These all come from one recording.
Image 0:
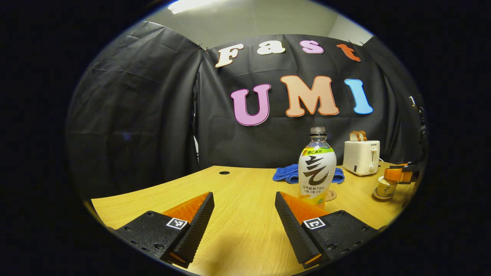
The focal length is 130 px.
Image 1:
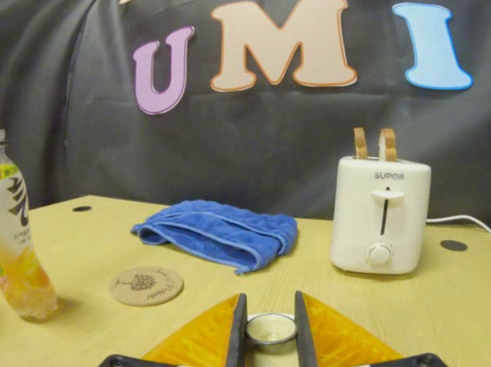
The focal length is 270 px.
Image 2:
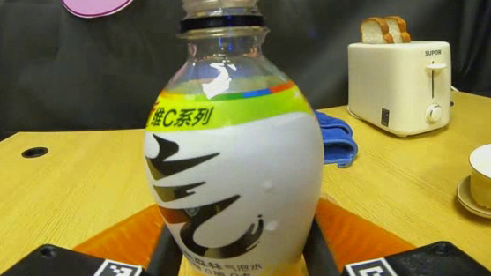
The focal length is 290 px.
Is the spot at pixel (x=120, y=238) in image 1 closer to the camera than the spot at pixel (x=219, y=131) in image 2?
Nope
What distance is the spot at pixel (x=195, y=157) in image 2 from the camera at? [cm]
8 centimeters
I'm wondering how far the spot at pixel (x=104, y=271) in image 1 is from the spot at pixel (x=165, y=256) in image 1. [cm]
11 centimeters
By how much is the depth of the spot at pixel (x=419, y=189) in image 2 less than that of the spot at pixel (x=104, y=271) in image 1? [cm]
5 centimeters
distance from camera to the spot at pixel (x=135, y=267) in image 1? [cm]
35 centimeters
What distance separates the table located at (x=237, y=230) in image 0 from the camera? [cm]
18 centimeters
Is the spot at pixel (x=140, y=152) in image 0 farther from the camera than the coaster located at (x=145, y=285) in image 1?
Yep
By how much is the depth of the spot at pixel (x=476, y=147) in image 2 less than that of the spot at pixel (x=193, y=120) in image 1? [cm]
41 centimeters
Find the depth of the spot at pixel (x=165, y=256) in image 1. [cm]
40 centimeters
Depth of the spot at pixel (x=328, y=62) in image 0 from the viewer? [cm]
59 centimeters
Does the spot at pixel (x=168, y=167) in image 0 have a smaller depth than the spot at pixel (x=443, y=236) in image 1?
Nope
